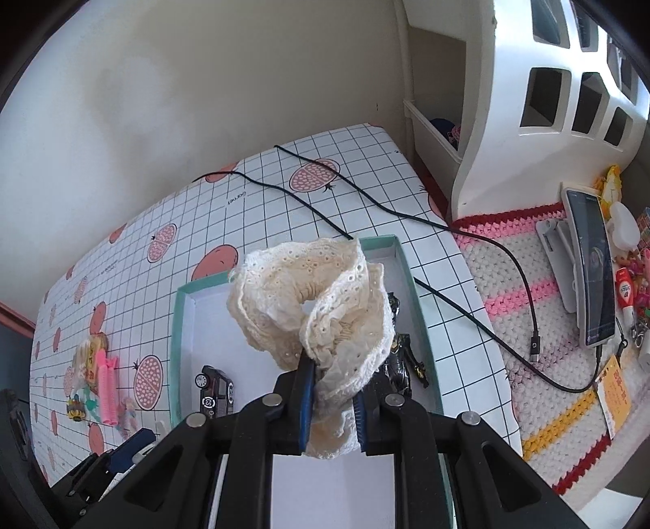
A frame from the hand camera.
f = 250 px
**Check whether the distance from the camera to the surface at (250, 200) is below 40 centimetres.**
yes

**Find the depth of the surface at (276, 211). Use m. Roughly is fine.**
The surface at (276, 211) sits about 0.29 metres away.

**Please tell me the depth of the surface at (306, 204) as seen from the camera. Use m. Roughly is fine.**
Its depth is about 0.28 metres.

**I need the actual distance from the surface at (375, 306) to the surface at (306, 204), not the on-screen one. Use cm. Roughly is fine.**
21 centimetres

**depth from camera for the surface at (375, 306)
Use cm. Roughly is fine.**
Approximately 10 centimetres.

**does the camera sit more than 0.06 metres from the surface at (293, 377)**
yes

